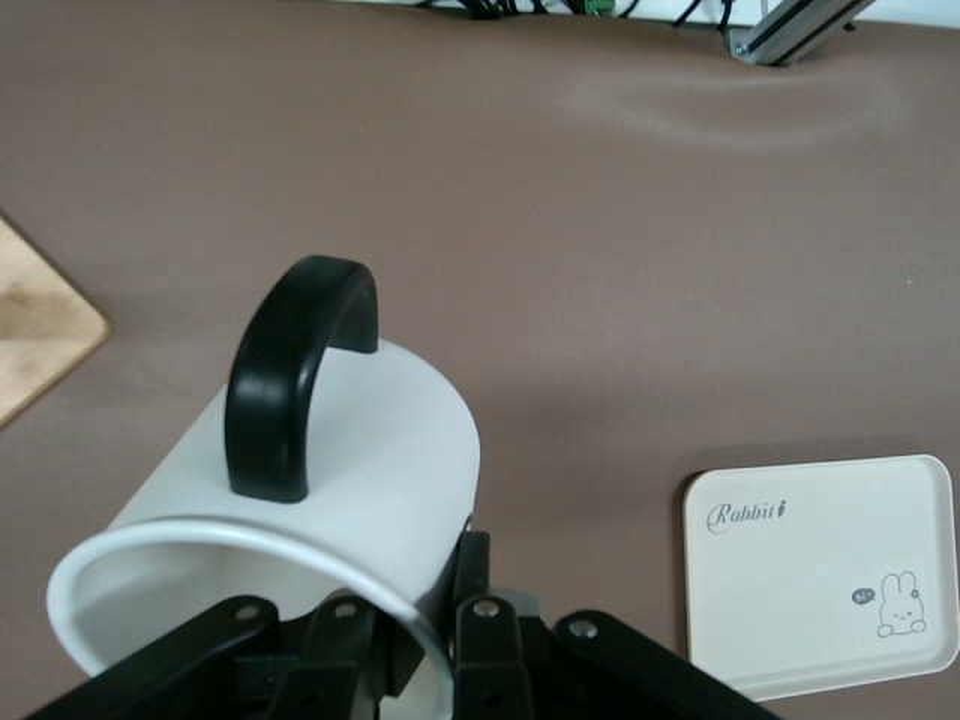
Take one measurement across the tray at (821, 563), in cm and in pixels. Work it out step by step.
True size ≈ 22.2 cm
Opposite edges: (812, 464), (829, 689)
Size in pixels = √((829 - 812)² + (689 - 464)²) = 226 px
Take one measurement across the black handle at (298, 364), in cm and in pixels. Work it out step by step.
True size ≈ 5.6 cm
Opposite edges: (238, 492), (348, 261)
Size in pixels = √((348 - 238)² + (492 - 261)²) = 256 px
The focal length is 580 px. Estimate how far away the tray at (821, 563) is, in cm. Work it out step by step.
Distance = focal length × true size / size in pixels = 580 × 22.2 / 226 = 57.0 cm
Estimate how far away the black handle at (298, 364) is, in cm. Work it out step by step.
Distance = focal length × true size / size in pixels = 580 × 5.6 / 256 = 12.7 cm
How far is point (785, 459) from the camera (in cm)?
57.3
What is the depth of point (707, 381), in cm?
55.9
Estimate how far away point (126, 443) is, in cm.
45.4
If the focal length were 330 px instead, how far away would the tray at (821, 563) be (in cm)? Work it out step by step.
Distance = focal length × true size / size in pixels = 330 × 22.2 / 226 = 32.4 cm
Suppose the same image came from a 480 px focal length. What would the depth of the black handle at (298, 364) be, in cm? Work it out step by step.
Distance = focal length × true size / size in pixels = 480 × 5.6 / 256 = 10.5 cm
